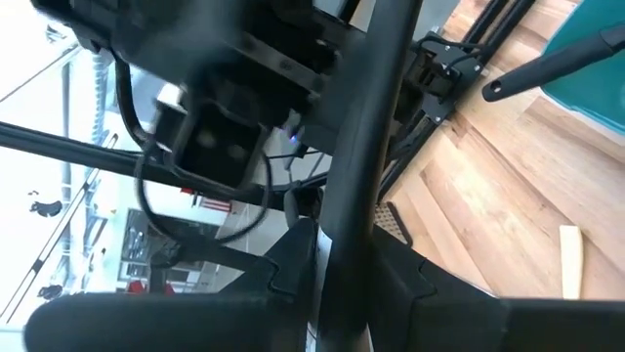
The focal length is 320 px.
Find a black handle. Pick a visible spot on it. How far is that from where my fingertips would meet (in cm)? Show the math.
Where the fingertips would meet: at (340, 231), depth ≈ 10.9 cm
Black handle: at (600, 45), depth ≈ 29.0 cm
Forward = object depth - fingertip depth = 29.0 - 10.9 = 18.1 cm
Right of the fingertips ≈ 25.8 cm
Down from the fingertips ≈ -14.1 cm
Distance = sqrt(forward^2 + right^2 + down^2) = sqrt(18.1^2 + 25.8^2 + (-14.1)^2) = 34.5 cm
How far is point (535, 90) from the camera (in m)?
0.457
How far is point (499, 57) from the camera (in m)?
0.531
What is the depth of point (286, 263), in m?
0.071
